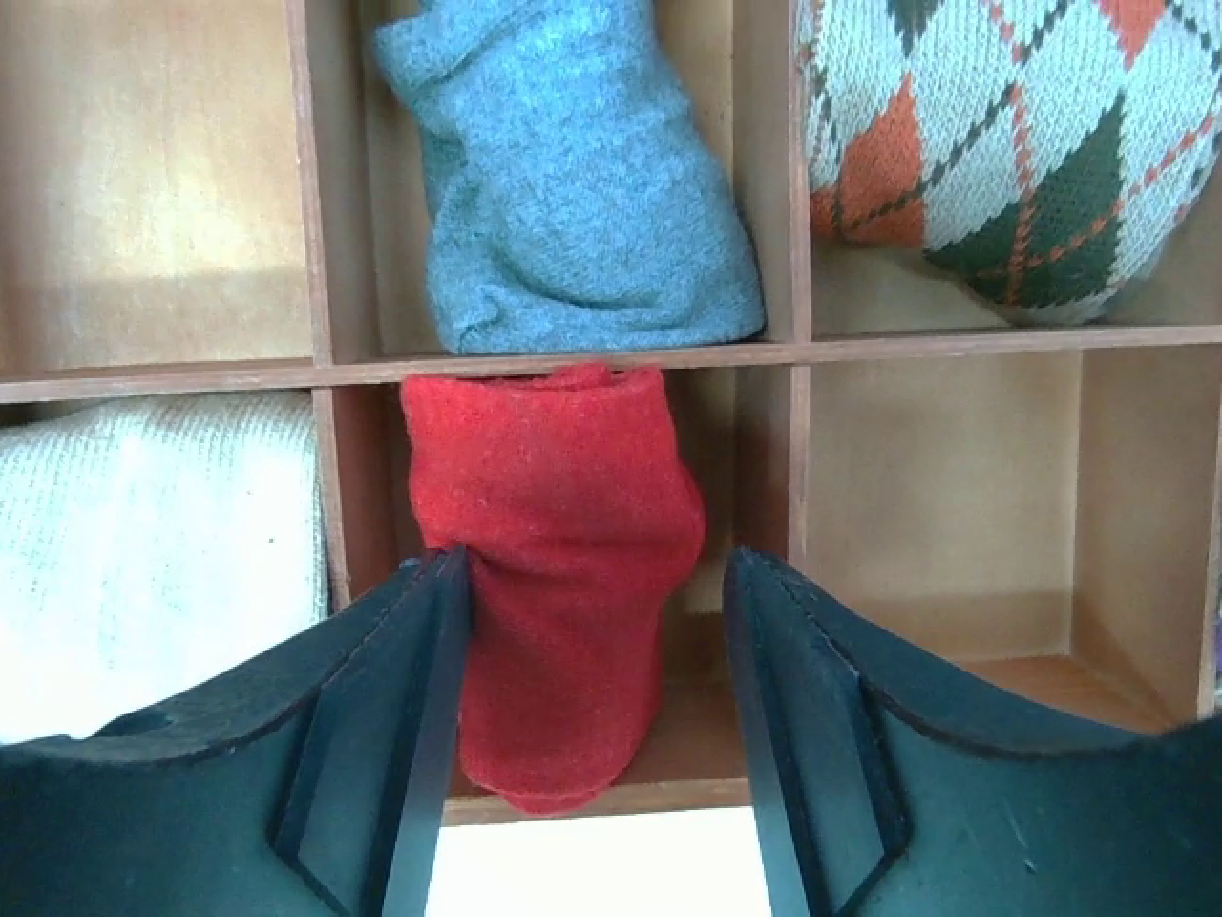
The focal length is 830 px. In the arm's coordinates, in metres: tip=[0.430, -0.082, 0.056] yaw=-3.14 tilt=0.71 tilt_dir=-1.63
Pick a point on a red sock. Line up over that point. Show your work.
Red sock: at (552, 486)
Spot straight below the gripper: (593, 559)
Error right in the picture: about -0.007 m
Error up in the picture: about 0.014 m
Picture right, in the arm's axes = (cos(yaw), sin(yaw)) = (cos(-3.14), sin(-3.14)) = (-1.000, -0.002)
Picture up, in the arm's axes = (-sin(yaw), cos(yaw)) = (0.002, -1.000)
Move = error right * picture right + error up * picture up = -0.007 * (-1.000, -0.002) + 0.014 * (0.002, -1.000) = (0.007, -0.014) m
New position = tip + move = (0.430, -0.082) + (0.007, -0.014) = (0.437, -0.096) m
Distance to move = sqrt(0.007^2 + (-0.014)^2) = 0.016 m
Lined up before moving (within 0.02 m)? 0.016 < 0.02, so yes
